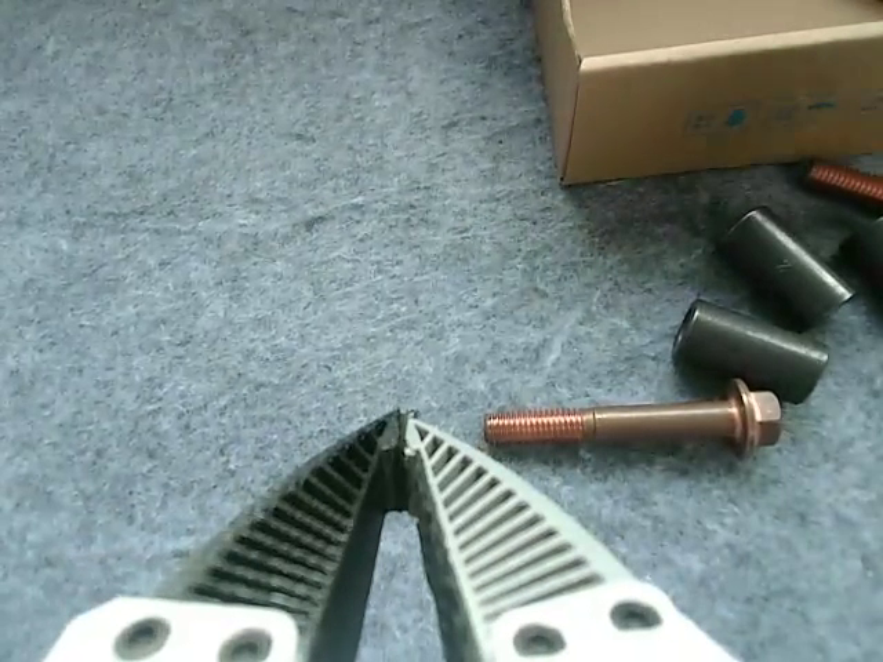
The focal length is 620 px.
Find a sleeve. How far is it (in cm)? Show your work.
Location: (752, 352)
Edges: (741, 378), (762, 320)
Size in pixels = √((762 − 741)² + (378 − 320)²) = 62 px
Real size ≈ 1.7 cm
Depth = focal length × real size ÷ size in pixels = 620 × 1.7 ÷ 62 = 17.0 cm
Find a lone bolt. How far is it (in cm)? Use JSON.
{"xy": [635, 418], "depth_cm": 16.3}
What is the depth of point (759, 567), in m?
0.156
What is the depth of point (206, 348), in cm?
19.5
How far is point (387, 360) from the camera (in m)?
0.186
